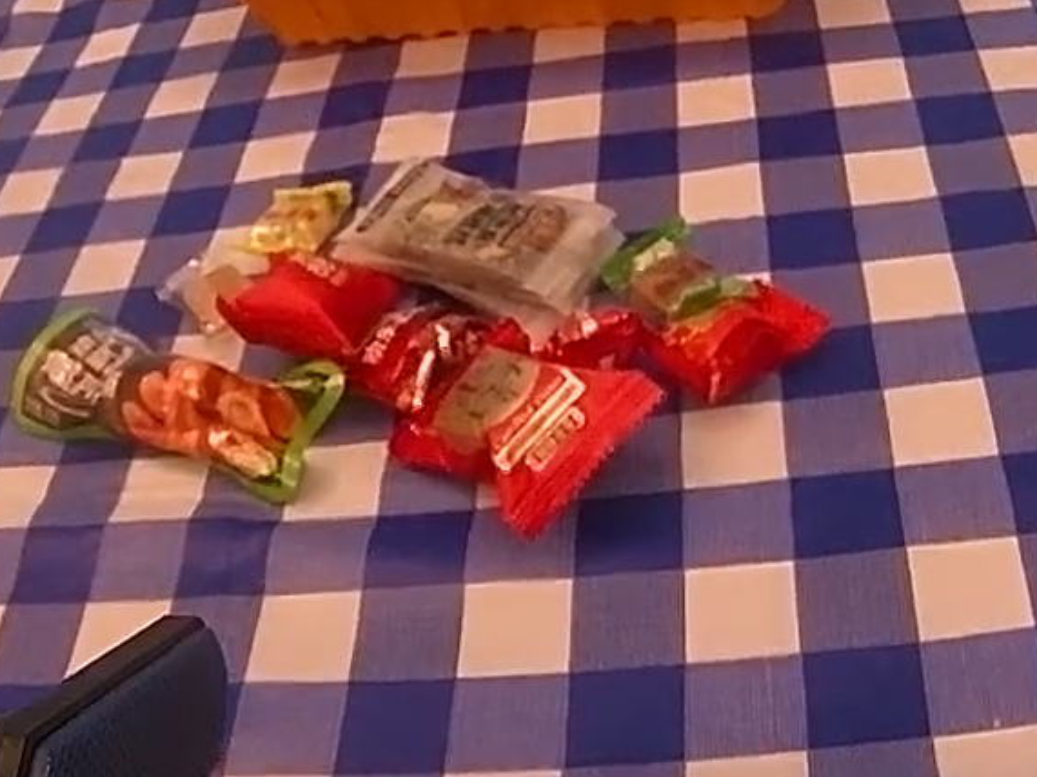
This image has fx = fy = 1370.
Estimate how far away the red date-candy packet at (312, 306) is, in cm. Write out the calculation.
Real span ≈ 4.7 cm
Opposite edges: (229, 285), (379, 323)
Span in the image = √((379 - 229)² + (323 - 285)²) = 155 px
Distance from the camera = focal length · real span / span in the image = 1370 · 4.7 / 155 = 41.5 cm
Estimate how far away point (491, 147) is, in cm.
49.2
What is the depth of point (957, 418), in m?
0.367
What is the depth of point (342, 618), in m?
0.345
